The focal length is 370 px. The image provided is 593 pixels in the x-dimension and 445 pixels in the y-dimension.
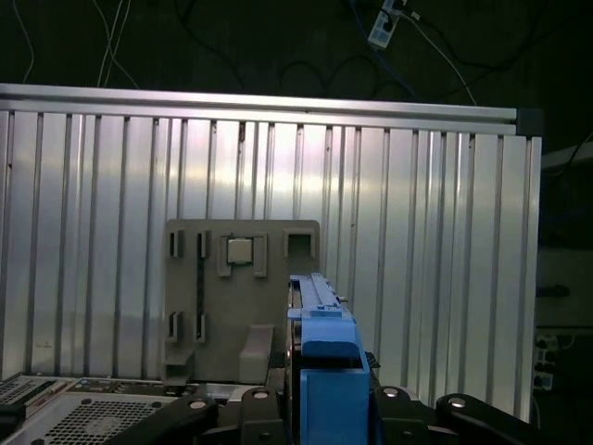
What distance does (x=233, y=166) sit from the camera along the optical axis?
1.653 ft

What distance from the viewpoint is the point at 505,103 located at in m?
1.34

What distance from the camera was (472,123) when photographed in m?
0.51

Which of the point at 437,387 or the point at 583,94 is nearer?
the point at 437,387

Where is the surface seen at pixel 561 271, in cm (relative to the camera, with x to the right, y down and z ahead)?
(70.2, 11.4, 95.5)

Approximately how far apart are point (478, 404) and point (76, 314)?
1.746 ft

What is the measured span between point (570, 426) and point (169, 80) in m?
1.93

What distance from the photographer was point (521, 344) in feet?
1.66

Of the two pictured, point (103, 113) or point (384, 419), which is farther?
point (103, 113)

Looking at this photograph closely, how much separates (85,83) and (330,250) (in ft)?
4.29

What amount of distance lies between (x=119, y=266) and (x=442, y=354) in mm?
461

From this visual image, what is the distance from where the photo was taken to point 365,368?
116mm

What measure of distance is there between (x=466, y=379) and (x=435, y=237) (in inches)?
7.91

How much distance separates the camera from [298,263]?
1.617ft

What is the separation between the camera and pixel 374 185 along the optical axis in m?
0.51

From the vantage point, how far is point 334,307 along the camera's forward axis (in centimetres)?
15.0

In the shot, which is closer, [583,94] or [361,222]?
[361,222]

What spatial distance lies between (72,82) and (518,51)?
5.428 feet

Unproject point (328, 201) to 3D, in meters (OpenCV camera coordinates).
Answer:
(0.046, -0.036, 0.507)

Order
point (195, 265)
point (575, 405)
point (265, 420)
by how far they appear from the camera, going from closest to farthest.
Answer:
1. point (265, 420)
2. point (195, 265)
3. point (575, 405)

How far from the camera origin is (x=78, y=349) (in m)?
0.50

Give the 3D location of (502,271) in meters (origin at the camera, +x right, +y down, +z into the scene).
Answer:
(0.288, 0.060, 0.505)

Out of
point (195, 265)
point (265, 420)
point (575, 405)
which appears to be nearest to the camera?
point (265, 420)
